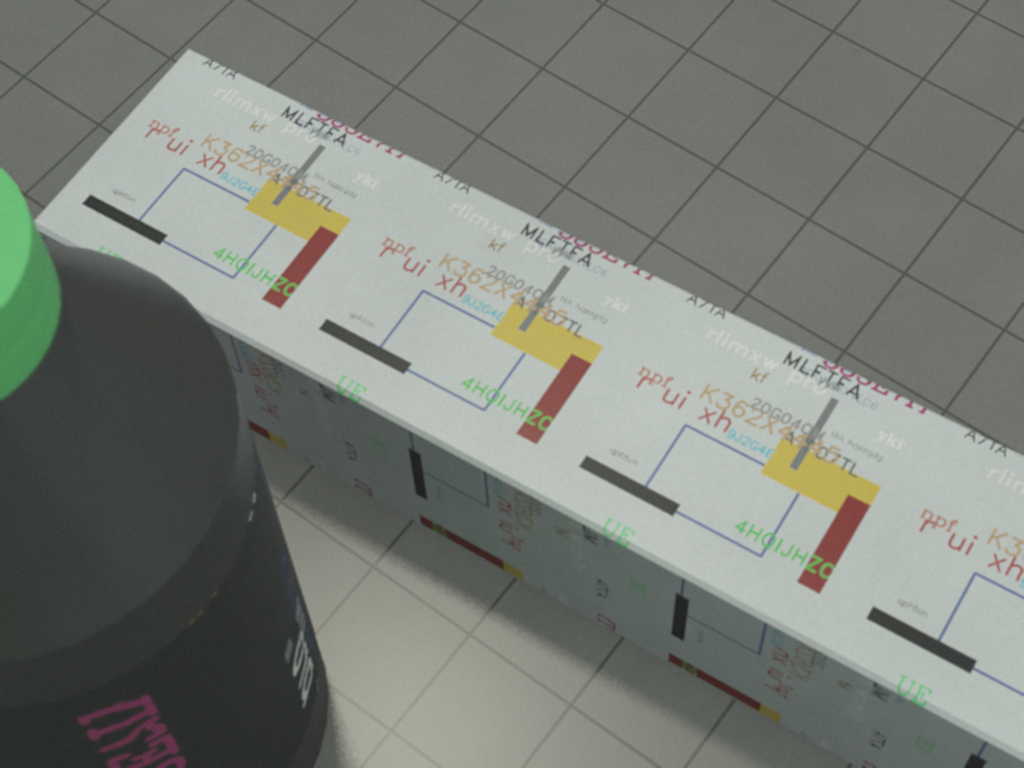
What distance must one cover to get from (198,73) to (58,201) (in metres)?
0.037

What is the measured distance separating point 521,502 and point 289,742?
0.176ft

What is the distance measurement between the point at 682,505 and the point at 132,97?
165mm

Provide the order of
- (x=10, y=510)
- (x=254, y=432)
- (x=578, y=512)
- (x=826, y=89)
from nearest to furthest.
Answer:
(x=10, y=510) → (x=578, y=512) → (x=254, y=432) → (x=826, y=89)

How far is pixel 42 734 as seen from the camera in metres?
0.242

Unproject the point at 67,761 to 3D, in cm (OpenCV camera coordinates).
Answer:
(-6.1, 5.2, 25.2)

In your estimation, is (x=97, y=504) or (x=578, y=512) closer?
(x=97, y=504)

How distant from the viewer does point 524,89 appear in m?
0.389

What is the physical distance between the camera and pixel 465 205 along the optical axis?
32.7 cm

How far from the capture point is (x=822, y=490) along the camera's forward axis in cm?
29.6

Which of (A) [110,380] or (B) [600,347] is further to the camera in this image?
(B) [600,347]

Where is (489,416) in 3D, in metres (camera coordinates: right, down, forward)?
(-0.004, 0.005, 0.305)

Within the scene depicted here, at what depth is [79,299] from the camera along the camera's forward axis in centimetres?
21.9

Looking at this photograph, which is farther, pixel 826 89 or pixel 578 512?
pixel 826 89

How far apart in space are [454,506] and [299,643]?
0.148ft

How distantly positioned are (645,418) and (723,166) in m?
0.091

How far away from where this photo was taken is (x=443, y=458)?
30.7 cm

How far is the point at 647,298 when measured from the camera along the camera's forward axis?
0.316 metres

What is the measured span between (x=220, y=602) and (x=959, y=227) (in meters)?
0.188

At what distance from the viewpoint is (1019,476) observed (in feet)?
0.973

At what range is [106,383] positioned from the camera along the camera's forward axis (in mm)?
218

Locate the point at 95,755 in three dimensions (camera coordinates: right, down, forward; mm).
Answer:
(-57, 51, 252)

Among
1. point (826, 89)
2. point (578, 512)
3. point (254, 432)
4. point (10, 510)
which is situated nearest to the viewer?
point (10, 510)
